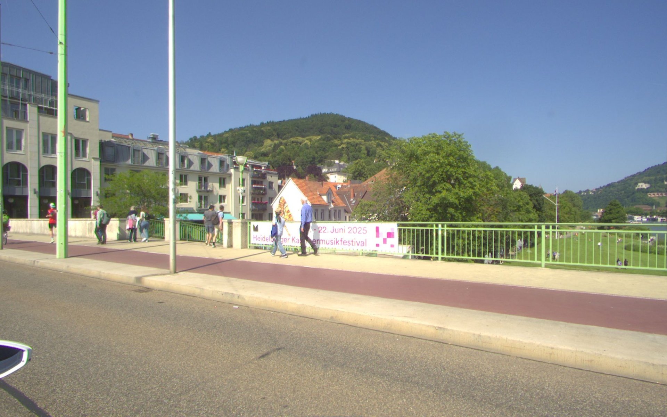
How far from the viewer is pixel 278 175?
211ft

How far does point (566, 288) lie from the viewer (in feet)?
20.3

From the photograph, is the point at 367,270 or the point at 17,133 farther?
the point at 17,133

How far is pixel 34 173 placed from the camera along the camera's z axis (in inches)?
1418

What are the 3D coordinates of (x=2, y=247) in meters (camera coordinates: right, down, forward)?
(-13.98, 1.35, 14.39)

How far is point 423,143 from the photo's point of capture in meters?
36.7

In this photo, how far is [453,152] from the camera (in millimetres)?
29520

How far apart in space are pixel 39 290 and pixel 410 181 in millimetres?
31934

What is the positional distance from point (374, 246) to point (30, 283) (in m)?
8.72

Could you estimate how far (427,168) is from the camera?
2862 centimetres

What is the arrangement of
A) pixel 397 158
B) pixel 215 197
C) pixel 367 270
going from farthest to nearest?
pixel 215 197 → pixel 397 158 → pixel 367 270

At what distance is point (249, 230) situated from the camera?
13.3 meters

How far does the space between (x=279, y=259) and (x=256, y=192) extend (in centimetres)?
5010

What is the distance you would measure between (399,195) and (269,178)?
34583 mm

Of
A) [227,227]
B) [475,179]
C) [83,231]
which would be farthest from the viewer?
[475,179]

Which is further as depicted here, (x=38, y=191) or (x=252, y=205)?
(x=252, y=205)

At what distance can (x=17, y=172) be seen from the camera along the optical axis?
35185mm

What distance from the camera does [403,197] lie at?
3203 centimetres

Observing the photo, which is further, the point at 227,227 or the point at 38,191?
the point at 38,191

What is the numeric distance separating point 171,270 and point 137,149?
44486mm

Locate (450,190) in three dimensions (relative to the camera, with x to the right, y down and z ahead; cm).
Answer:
(975, -198, 2843)

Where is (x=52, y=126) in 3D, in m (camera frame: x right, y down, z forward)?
(-30.67, -9.30, 37.20)

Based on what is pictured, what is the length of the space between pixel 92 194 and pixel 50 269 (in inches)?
1453
